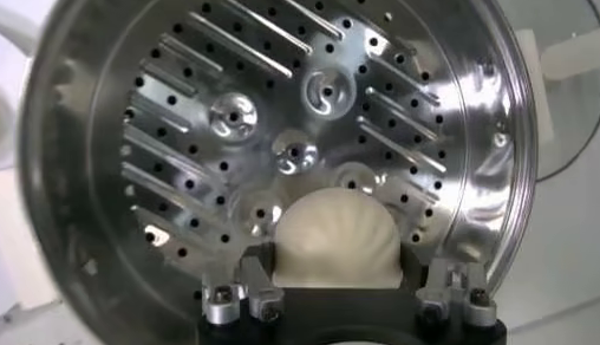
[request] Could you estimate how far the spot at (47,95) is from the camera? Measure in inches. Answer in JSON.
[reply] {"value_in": 8.2}
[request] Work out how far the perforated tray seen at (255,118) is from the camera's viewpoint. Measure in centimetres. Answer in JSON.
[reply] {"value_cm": 28.4}
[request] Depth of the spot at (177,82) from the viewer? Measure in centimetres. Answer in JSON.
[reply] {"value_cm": 27.5}
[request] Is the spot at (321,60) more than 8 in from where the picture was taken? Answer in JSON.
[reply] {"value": true}
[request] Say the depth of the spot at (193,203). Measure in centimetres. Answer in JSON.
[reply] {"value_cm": 28.5}
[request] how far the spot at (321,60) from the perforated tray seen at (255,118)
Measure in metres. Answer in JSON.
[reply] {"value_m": 0.065}
